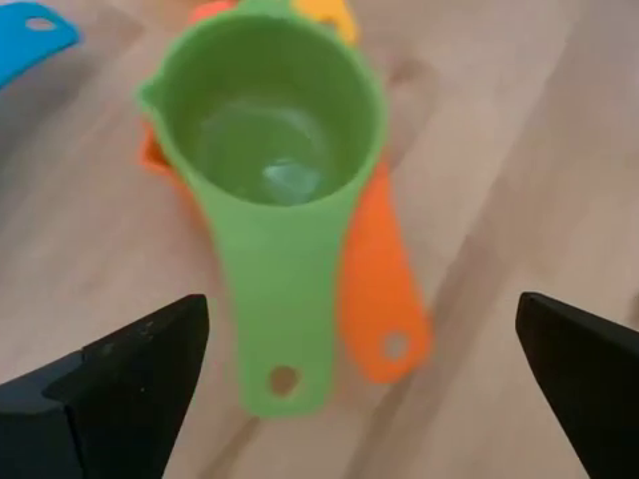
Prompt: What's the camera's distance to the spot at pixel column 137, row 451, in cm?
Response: 7.5 cm

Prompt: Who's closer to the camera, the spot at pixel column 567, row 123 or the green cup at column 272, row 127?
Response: the green cup at column 272, row 127

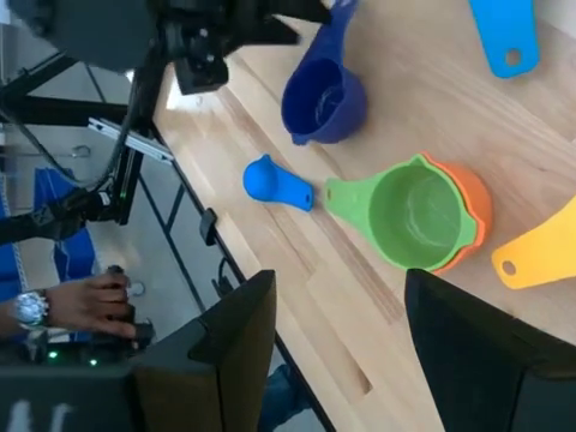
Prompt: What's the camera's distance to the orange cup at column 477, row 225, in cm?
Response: 24.0 cm

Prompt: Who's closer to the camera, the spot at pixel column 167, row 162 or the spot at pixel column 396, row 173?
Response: the spot at pixel column 396, row 173

